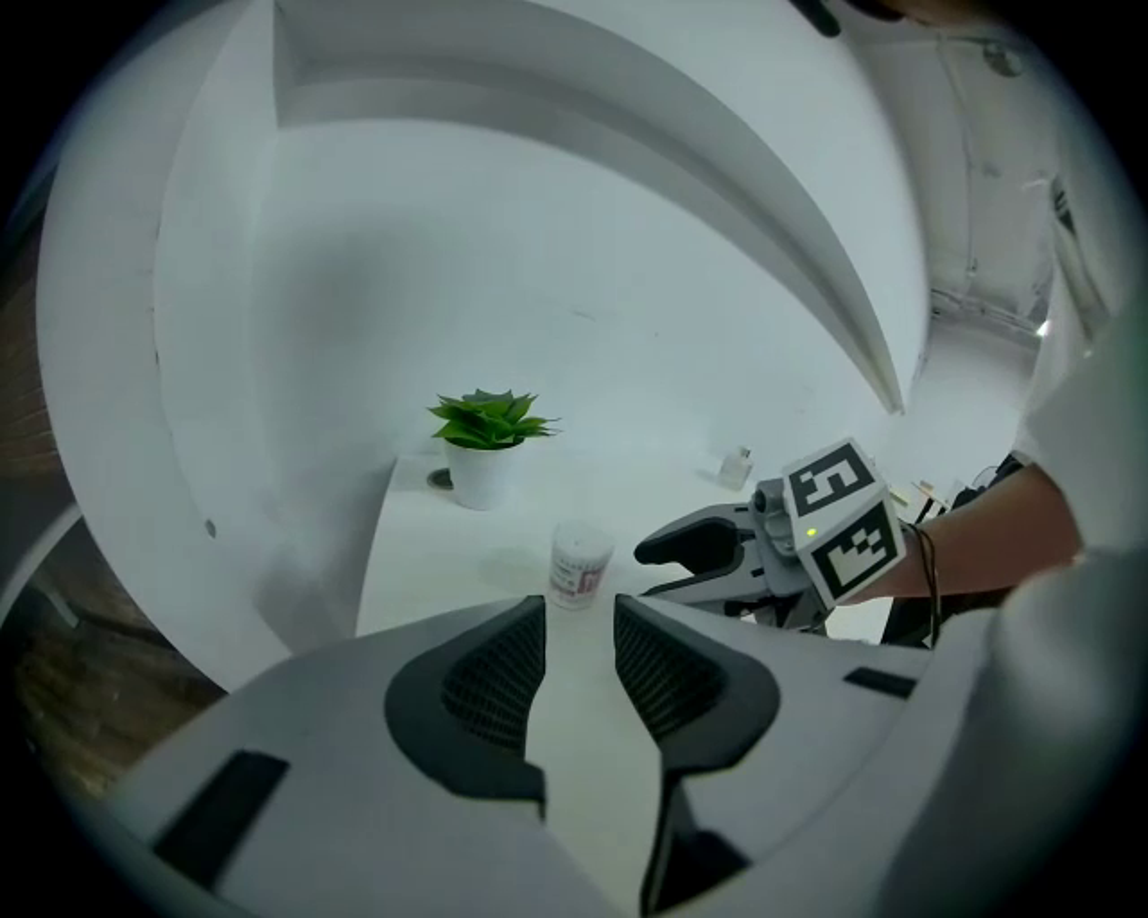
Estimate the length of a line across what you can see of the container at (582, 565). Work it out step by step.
True size ≈ 5.0 cm
Opposite edges: (552, 556), (604, 576)
Apparent size = √((604 - 552)² + (576 - 556)²) = 56 px
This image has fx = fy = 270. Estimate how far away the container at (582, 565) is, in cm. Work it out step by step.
Depth = focal length · true size / apparent size = 270 · 5.0 / 56 = 24.1 cm
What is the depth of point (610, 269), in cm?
44.4
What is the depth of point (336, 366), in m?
0.335
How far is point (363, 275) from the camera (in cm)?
29.5
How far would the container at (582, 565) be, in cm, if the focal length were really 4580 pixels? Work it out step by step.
Depth = focal length · true size / apparent size = 4580 · 5.0 / 56 = 408.9 cm
